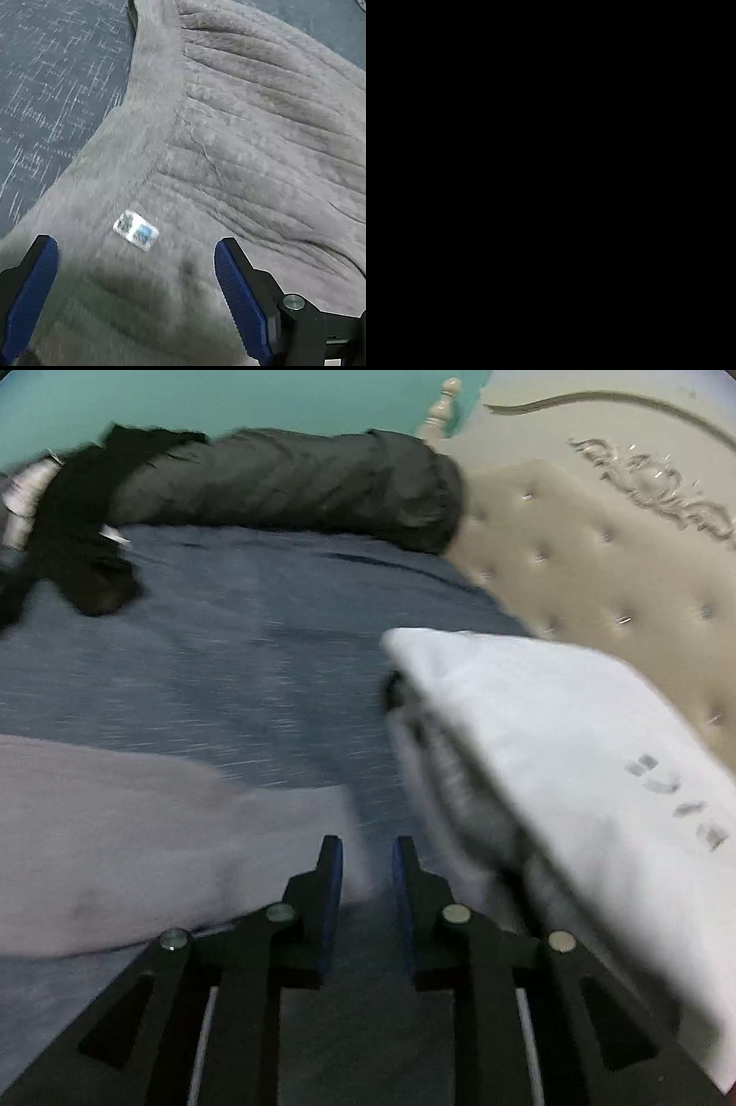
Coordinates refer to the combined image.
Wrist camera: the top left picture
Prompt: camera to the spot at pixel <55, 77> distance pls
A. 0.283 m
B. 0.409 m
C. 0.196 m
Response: C. 0.196 m

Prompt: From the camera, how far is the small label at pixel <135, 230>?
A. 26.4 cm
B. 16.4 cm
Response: B. 16.4 cm

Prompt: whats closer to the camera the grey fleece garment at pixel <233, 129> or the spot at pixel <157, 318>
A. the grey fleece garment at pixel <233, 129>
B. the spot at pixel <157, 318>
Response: B. the spot at pixel <157, 318>

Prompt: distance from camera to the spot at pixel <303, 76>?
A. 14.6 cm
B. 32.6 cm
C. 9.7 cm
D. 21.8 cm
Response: D. 21.8 cm

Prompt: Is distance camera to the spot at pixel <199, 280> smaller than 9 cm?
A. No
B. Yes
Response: A. No

